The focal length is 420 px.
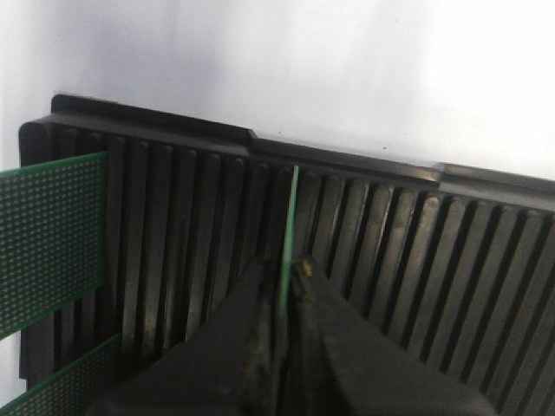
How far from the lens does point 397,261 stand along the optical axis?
0.17 m

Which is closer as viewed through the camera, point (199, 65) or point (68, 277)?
point (68, 277)

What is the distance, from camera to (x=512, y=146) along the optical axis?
0.19m

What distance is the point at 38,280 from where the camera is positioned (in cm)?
15.2

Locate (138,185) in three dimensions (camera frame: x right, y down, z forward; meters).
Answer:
(-0.055, -0.001, 0.168)

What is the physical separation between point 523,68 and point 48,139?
0.20m

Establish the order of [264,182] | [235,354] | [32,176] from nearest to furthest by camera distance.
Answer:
[235,354]
[32,176]
[264,182]

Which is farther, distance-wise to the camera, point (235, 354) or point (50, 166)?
point (50, 166)

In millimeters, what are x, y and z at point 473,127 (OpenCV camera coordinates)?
(85, -27, 187)

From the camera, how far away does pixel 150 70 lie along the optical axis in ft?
0.63

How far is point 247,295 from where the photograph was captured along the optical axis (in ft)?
0.31

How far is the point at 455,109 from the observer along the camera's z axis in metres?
0.19

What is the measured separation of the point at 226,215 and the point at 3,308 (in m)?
0.08

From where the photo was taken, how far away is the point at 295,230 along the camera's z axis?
167mm

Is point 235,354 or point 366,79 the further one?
point 366,79

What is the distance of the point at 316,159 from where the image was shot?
174mm

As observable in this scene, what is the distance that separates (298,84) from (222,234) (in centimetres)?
7.4

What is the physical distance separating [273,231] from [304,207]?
0.02m

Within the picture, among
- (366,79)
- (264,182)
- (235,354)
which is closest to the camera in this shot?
(235,354)

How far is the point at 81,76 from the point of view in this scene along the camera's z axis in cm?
19.5

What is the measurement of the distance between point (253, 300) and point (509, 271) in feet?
0.39

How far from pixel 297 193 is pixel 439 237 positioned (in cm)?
5.7

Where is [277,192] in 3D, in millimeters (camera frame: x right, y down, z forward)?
(0, 2, 164)
